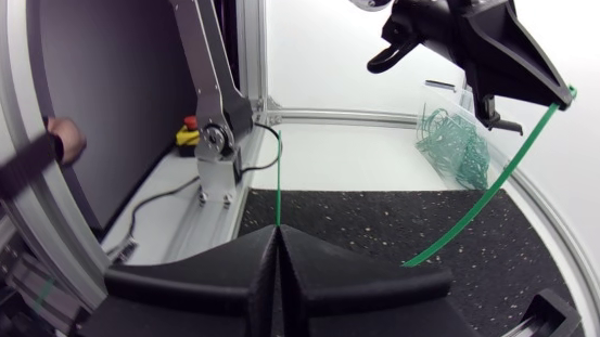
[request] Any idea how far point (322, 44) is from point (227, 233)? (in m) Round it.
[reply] I get 0.59 metres.
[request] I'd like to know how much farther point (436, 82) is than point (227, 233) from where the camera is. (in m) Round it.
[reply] Looks like 0.26 metres.
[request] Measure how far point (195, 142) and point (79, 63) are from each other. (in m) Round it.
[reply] Looks like 0.45 metres.
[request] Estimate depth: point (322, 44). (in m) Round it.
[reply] Its depth is about 0.66 metres.
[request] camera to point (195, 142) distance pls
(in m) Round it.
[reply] Its depth is about 0.54 metres.
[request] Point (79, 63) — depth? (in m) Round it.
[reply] 0.43 metres or so.
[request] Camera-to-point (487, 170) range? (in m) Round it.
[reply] Depth: 0.44 metres.
